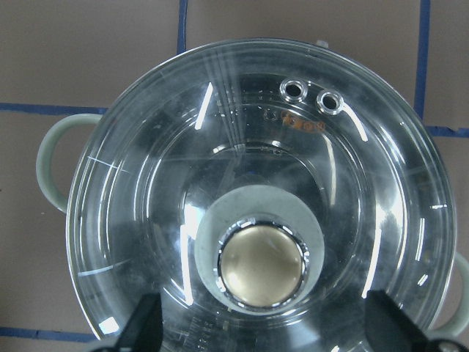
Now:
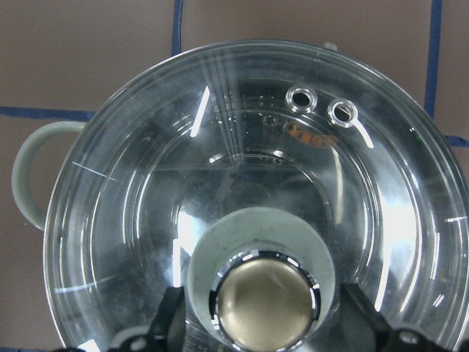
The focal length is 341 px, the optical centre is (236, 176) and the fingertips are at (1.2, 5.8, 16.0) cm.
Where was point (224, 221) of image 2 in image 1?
[226, 197]
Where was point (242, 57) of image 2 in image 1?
[242, 54]
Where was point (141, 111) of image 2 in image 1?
[152, 103]
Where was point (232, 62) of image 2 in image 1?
[233, 59]
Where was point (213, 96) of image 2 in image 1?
[216, 91]
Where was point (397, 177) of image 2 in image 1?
[385, 163]
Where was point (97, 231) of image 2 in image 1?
[113, 212]
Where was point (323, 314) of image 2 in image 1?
[313, 279]
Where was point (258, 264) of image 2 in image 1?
[255, 230]
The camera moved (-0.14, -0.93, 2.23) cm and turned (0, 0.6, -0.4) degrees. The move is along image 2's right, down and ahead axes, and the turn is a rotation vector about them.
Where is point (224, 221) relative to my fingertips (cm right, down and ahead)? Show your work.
Match in image 1: (226, 197)
Lens distortion: small
With the camera's turn undone = (226, 197) rotated by (0, -0.6, 0.4) degrees = (222, 197)
Disparity in y = 197 - 221 = -24 px
Pixels from centre = 197 - 176 = 21 px
Depth = (focal length * move down - pixels from centre * move ahead) / disparity = (341 * (-0.93) - 21 * 2.23) / (-24) = (-317.13 - 46.83) / (-24) = -363.96 / (-24) = 15.2 cm
Right of the camera = (x - centre x) * depth / focal length = (224 - 236) * 15.2 / 341 = -0.5 cm
Down from the camera = (y - centre y) * depth / focal length = (221 - 176) * 15.2 / 341 = 2.0 cm
Offset = (right, down, depth) - fingertips = (-0.5, 2.0, 15.2) - (1.2, 5.8, 16.0) = (-1.7, -3.8, -0.8) cm
Between the fingers? no
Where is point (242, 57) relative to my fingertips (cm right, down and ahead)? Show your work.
Match in image 1: (242, 54)
Lens distortion: small
With the camera's turn undone = (242, 54) rotated by (0, -0.6, 0.4) degrees = (239, 54)
Disparity in x = 239 - 242 = -3 px, too small to triangulate
Estimated depth ~ 19.0 cm
Right of the camera = (x - centre x) * depth / focal length = (242 - 236) * 19.0 / 341 = 0.3 cm
Down from the camera = (y - centre y) * depth / focal length = (57 - 176) * 19.0 / 341 = -6.6 cm
Offset = (right, down, depth) - fingertips = (0.3, -6.6, 19.0) - (1.2, 5.8, 16.0) = (-0.9, -12.4, 3.0) cm
Between the fingers? no
